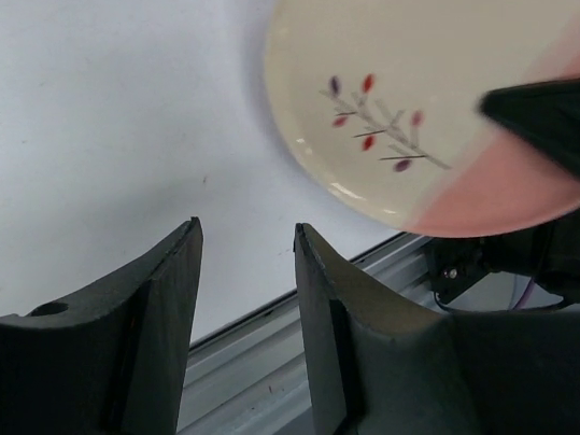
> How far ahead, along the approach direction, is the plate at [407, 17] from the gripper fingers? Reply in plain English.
About 0.134 m along the axis.
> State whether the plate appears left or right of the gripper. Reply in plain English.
Right, as far as I can tell.
